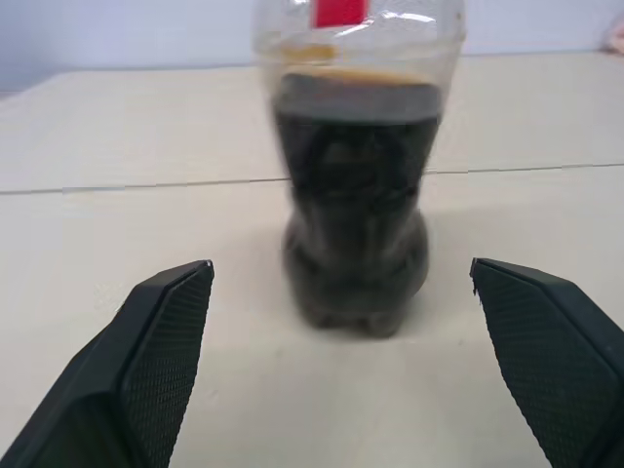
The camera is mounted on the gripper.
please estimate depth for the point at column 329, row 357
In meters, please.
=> 0.147
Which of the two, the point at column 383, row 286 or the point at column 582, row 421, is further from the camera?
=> point at column 383, row 286
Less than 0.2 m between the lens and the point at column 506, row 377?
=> yep
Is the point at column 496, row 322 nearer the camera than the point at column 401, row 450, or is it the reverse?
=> point at column 496, row 322
